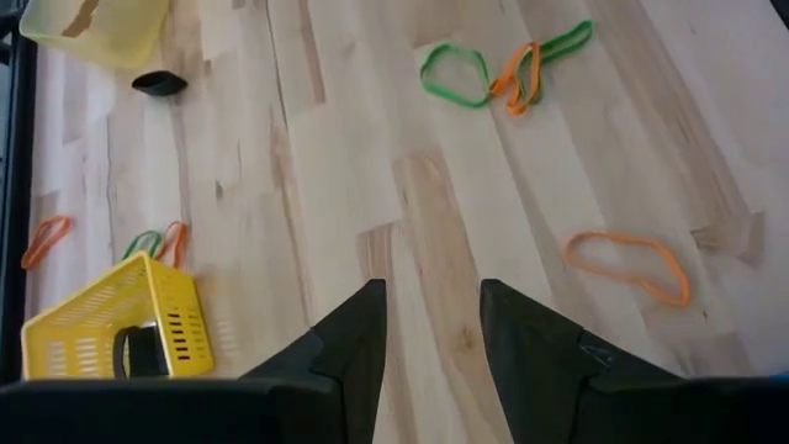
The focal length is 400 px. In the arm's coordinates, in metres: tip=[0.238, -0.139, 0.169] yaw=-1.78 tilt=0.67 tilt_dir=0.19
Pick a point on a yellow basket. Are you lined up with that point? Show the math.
Yellow basket: pixel (80, 345)
Where the gripper would land, going straight down: (491, 318)
Error right in the picture ≈ -0.380 m
Error up in the picture ≈ -0.022 m
Picture right, in the arm's axes = (cos(yaw), sin(yaw)) = (cos(-1.78), sin(-1.78)) = (-0.208, -0.978)
Picture up, in the arm's axes = (-sin(yaw), cos(yaw)) = (0.978, -0.208)
Move = error right * picture right + error up * picture up = -0.380 * (-0.208, -0.978) + (-0.022) * (0.978, -0.208) = (0.058, 0.376) m
Goal = tip + move = (0.238, -0.139) + (0.058, 0.376) = (0.296, 0.237) m
Distance to move = sqrt(0.058^2 + 0.376^2) = 0.380 m
Lined up (within 0.02 m)? 0.380 >= 0.02, so no
